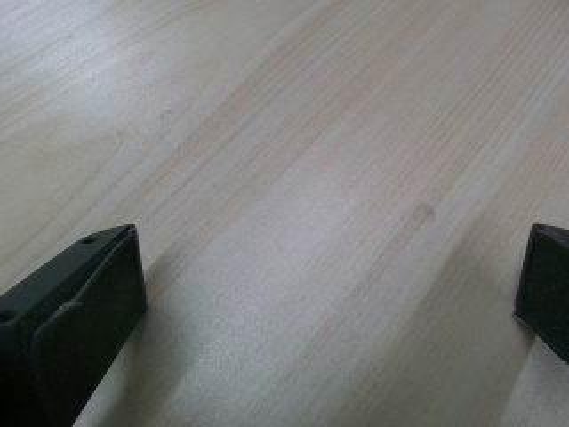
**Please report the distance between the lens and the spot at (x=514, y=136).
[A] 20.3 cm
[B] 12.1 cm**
[B]

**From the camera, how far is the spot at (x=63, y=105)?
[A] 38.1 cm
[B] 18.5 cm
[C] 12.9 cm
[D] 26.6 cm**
[C]

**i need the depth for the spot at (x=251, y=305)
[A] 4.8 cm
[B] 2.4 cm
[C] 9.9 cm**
[C]

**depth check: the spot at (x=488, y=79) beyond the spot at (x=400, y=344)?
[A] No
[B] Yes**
[B]

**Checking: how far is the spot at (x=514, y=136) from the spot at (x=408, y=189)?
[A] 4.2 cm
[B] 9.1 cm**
[A]

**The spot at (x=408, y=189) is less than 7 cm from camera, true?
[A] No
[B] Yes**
[A]

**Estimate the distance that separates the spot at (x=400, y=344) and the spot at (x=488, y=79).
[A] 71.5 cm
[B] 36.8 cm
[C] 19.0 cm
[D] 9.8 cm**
[D]

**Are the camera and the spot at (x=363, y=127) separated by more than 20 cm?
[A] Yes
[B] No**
[B]

